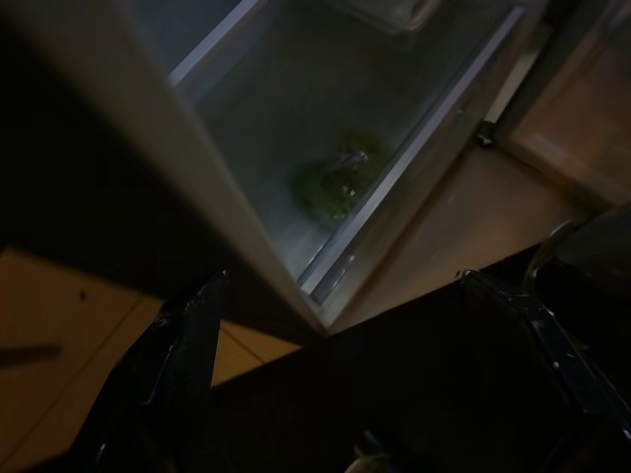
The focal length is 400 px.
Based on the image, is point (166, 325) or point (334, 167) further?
point (334, 167)

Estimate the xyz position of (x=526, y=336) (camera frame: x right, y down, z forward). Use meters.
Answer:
(0.040, 0.020, 0.077)

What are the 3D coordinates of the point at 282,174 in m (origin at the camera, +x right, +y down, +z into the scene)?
(-0.054, -0.086, 0.592)

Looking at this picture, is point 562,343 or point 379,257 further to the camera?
point 379,257

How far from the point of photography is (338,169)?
23.71 inches

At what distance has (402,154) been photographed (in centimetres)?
52.1

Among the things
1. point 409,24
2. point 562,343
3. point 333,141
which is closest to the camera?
point 562,343

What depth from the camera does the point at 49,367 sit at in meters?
0.803

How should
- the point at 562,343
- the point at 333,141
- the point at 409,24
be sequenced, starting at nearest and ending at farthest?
the point at 562,343 < the point at 409,24 < the point at 333,141

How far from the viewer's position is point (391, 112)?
598 millimetres

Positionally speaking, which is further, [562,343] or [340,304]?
[340,304]

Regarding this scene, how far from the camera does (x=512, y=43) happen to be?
56.8 cm

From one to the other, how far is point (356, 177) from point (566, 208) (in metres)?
0.482

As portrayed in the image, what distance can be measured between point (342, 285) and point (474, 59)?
14.49 inches

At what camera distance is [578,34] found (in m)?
0.532

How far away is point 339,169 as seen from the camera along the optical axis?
0.602 m

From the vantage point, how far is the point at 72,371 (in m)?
0.800

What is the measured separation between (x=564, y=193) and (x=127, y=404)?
3.003 ft

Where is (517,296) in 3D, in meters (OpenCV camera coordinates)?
(0.042, 0.013, 0.086)

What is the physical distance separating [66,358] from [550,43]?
1.015 metres

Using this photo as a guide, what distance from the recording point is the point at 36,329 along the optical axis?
816 mm

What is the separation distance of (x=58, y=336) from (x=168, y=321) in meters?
0.911

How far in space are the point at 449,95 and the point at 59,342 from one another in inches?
33.66
